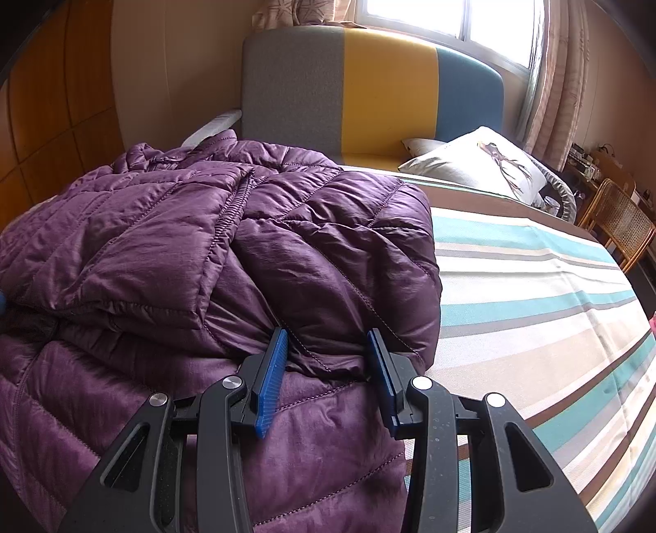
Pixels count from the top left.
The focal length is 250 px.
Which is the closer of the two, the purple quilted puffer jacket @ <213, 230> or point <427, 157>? purple quilted puffer jacket @ <213, 230>
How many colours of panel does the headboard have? Three colours
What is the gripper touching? The gripper is touching a purple quilted garment.
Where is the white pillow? The white pillow is on the bed, near the headboard.
